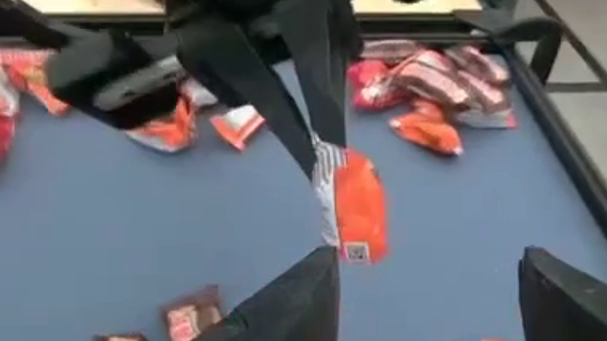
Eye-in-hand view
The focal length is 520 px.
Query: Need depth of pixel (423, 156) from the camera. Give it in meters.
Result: About 0.493 m.
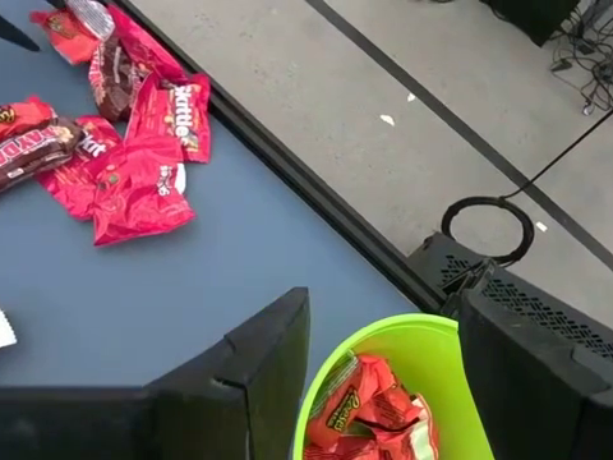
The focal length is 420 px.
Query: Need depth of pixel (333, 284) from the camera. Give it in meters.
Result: About 0.355 m.
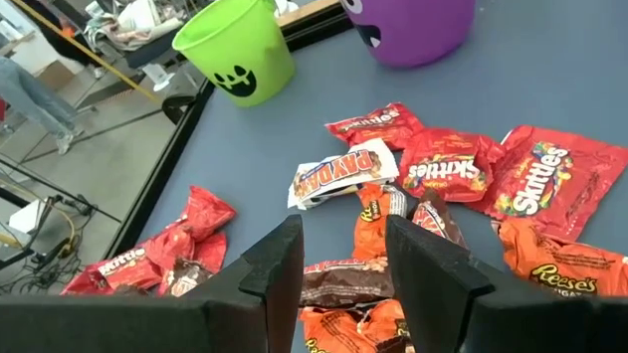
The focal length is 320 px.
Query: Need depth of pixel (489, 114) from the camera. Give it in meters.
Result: About 0.272 m.
